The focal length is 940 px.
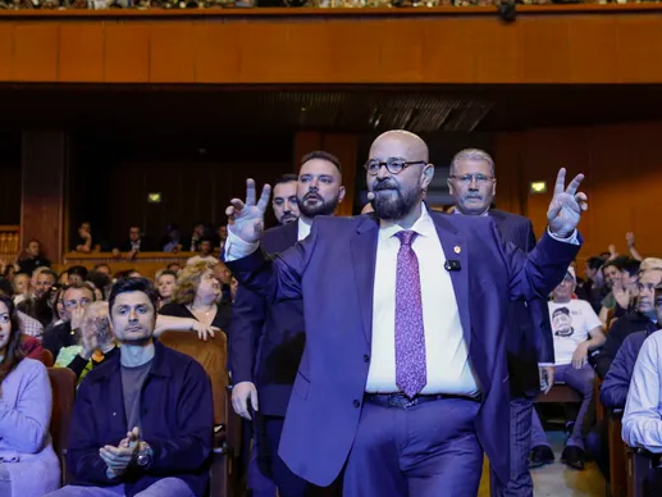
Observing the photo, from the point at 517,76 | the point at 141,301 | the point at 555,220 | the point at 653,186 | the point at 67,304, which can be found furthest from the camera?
the point at 653,186

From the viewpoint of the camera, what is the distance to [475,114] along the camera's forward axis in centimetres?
1258

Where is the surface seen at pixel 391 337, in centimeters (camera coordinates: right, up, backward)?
(15, -23, -239)

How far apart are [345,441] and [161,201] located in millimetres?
14782

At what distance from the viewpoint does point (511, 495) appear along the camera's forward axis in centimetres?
327

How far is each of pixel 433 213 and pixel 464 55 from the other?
28.0 ft

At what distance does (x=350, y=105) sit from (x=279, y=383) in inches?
360

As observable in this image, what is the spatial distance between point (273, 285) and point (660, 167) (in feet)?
38.4

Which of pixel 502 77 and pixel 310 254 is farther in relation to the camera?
pixel 502 77

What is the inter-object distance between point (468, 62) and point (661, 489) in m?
8.60

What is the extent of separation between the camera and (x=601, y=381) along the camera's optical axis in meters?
4.76

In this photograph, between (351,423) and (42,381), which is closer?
(351,423)

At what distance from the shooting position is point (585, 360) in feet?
17.5

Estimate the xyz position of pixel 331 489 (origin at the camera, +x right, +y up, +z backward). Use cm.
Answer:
(0, -72, -285)

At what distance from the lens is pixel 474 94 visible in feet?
37.2

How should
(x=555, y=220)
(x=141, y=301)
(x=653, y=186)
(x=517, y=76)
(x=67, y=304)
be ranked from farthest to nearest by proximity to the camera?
(x=653, y=186)
(x=517, y=76)
(x=67, y=304)
(x=141, y=301)
(x=555, y=220)

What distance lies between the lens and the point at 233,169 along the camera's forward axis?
1684 centimetres

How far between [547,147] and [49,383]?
11.3 meters

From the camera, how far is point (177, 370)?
3262 mm

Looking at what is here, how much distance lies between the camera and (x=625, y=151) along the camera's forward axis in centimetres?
1345

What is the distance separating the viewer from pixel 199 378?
3270mm

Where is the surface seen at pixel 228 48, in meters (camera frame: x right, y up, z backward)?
(-1.18, 2.32, -10.92)
